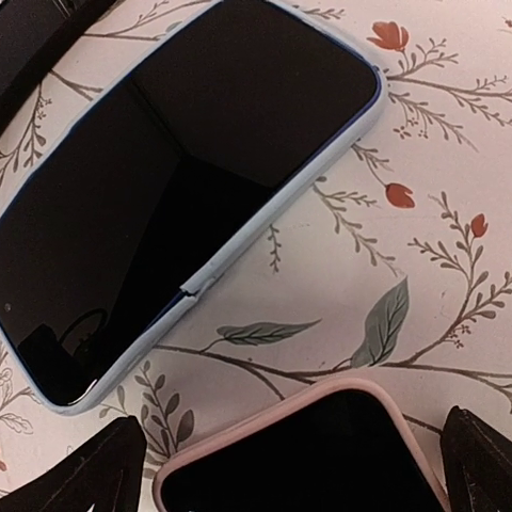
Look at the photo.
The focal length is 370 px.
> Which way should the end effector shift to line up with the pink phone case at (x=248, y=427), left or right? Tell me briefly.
I'm going with left.
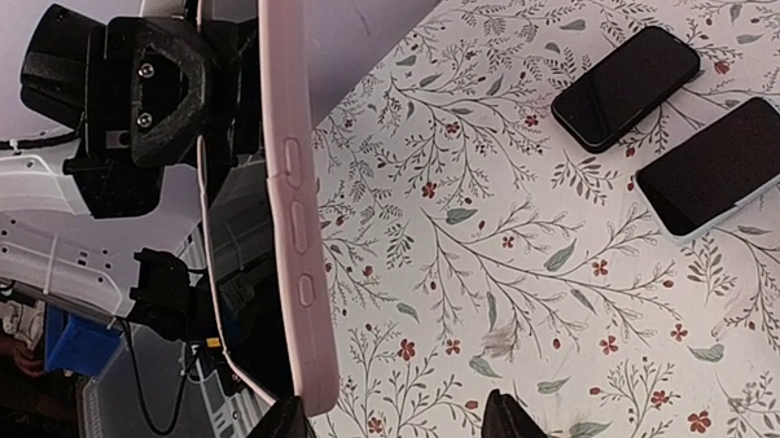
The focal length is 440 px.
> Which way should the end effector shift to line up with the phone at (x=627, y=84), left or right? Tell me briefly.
I'm going with right.
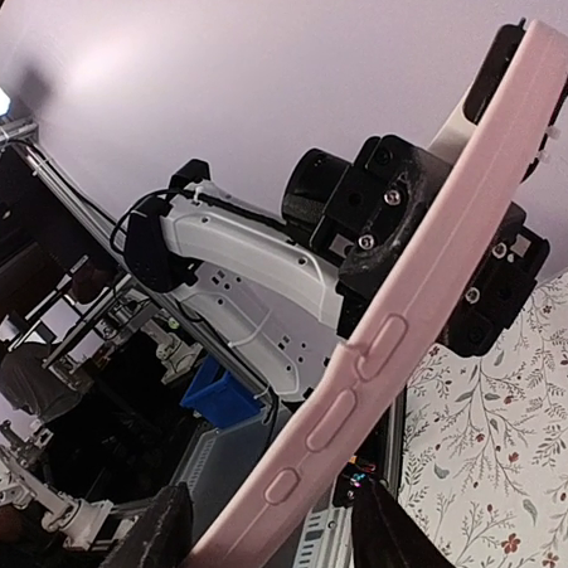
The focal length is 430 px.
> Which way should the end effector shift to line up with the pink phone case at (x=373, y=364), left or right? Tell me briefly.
I'm going with right.
